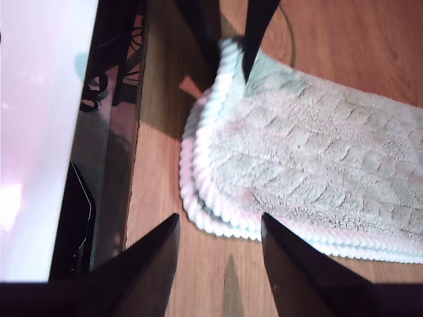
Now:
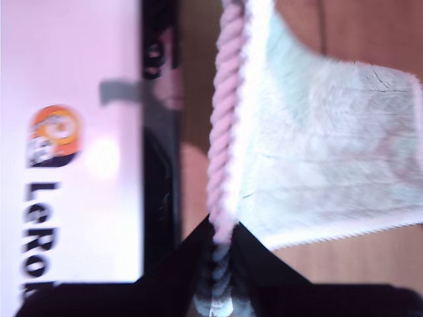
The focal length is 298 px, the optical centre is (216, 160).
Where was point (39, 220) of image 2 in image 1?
out of view
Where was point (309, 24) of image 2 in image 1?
[281, 24]
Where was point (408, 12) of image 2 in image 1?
[364, 39]
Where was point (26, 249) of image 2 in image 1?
out of view
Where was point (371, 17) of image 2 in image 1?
[334, 35]
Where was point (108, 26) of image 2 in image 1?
out of view
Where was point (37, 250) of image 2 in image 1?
out of view
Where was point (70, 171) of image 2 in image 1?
out of view
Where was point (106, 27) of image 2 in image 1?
out of view
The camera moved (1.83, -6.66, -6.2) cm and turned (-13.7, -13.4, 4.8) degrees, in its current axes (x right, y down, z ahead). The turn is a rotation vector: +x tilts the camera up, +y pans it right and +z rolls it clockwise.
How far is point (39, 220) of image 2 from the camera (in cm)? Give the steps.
Same point in image 1: out of view, so can't triangulate
Estimated depth ~ 21.3 cm
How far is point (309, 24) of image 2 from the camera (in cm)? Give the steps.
Same point in image 1: (281, 24)
Lens distortion: small
Corrected for the turn = (281, 24) rotated by (13.7, 13.4, -4.8) degrees = (360, -103)
Disparity in y = -103 - 24 = -127 px
Pixels from centre = -103 - 160 = -263 px
Depth = (focal length * move down - pixels from centre * move ahead) / disparity = (298 * (-6.66) - (-263) * (-6.2)) / (-127) = (-1984.68 - 1630.6) / (-127) = -3615.28 / (-127) = 28.5 cm
